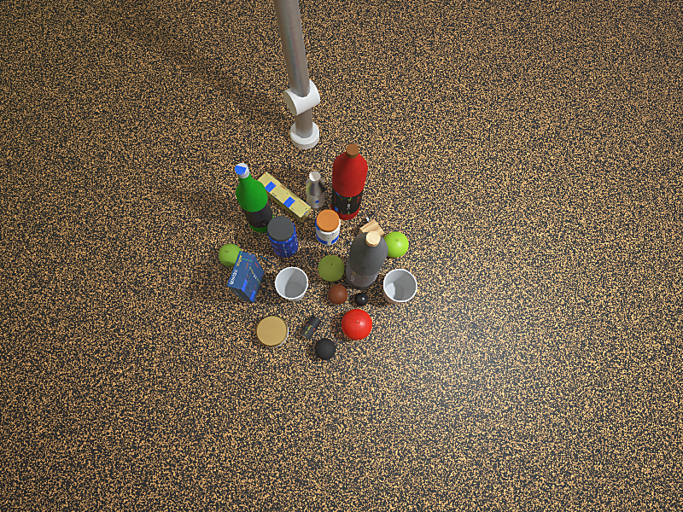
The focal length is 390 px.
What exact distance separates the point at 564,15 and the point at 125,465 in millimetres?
2042

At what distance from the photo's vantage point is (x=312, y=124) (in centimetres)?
123.6

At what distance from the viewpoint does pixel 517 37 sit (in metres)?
1.429

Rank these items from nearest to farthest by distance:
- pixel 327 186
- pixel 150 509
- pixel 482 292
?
pixel 150 509 → pixel 482 292 → pixel 327 186

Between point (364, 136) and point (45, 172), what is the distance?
0.987 m

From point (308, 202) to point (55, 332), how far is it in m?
0.768

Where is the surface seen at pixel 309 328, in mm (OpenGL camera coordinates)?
(-86, -195, -1042)

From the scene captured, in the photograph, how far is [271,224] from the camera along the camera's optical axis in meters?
1.007

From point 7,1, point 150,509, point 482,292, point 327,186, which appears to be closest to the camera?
point 150,509

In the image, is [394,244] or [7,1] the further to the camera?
[7,1]

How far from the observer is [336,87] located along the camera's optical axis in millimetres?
1326

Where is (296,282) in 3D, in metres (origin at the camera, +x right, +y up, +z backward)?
(-0.127, -0.076, -1.108)

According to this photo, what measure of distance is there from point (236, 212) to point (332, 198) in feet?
0.989

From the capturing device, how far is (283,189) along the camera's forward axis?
1.158 metres

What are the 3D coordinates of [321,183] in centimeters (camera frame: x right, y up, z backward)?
(-5.5, 20.0, -106.6)

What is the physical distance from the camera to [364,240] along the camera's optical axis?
85.9 centimetres

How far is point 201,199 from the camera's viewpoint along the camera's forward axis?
117.9 centimetres

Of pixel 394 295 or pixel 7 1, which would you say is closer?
pixel 394 295

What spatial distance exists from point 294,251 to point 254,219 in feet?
0.464

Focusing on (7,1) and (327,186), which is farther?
(7,1)

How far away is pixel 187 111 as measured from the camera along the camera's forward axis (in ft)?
4.171

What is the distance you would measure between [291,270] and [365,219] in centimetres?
28.7

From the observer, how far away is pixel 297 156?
1238 mm
